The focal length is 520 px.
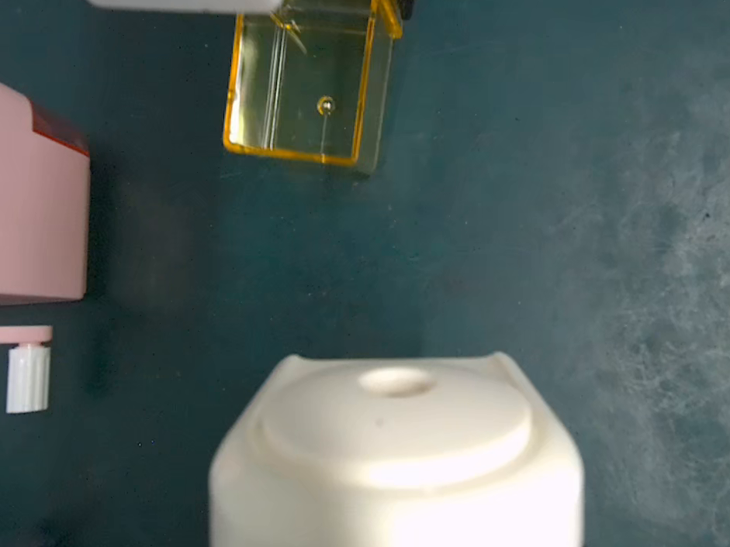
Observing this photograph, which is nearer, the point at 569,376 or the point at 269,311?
the point at 569,376

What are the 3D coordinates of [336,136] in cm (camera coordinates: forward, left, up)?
(18.6, 0.9, 4.6)

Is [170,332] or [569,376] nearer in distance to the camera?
[569,376]

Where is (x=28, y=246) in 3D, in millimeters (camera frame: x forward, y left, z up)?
(172, 103, 8)

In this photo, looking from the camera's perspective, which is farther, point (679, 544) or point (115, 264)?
point (115, 264)

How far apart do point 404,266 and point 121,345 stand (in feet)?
0.343

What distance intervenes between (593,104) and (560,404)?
9.5 cm

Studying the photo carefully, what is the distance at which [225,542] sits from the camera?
2.76 inches

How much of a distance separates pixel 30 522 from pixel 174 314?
8.4cm

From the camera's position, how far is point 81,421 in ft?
0.640

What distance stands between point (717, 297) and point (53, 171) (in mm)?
220

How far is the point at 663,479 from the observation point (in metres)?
0.155

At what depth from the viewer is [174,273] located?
19.4 cm

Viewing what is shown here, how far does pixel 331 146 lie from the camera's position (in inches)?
7.33

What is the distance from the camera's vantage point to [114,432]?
0.630 feet

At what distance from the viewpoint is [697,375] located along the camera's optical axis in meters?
0.156

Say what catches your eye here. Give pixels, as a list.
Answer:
- yellow pencil sharpener [395,517]

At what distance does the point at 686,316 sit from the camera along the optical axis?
158 millimetres
